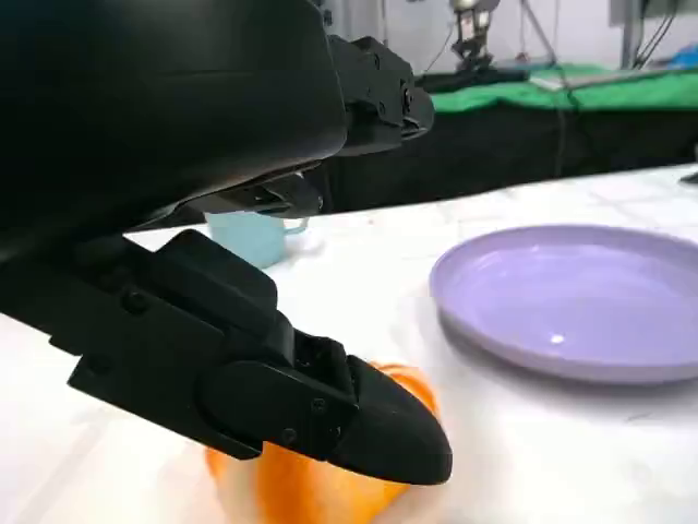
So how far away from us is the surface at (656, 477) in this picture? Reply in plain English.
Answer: 7.2 inches or so.
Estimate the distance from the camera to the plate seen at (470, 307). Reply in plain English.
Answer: 12.9 inches, roughly.
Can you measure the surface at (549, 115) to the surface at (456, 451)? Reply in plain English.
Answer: About 32.5 inches, straight-line.
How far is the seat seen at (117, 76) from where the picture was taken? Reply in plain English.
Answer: No seat in view, so I can't say.
